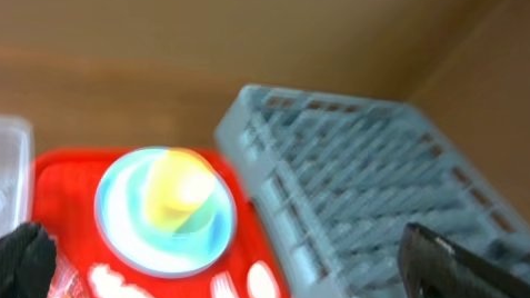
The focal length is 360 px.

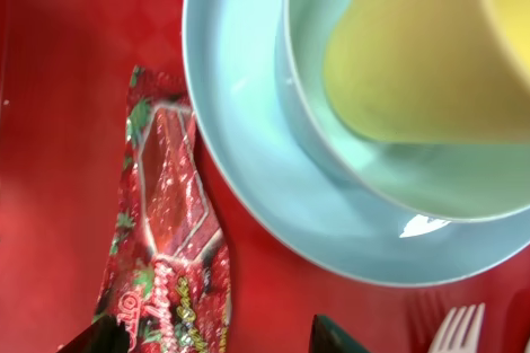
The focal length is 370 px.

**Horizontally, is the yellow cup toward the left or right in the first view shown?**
Left

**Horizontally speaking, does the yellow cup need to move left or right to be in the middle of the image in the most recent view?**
Left

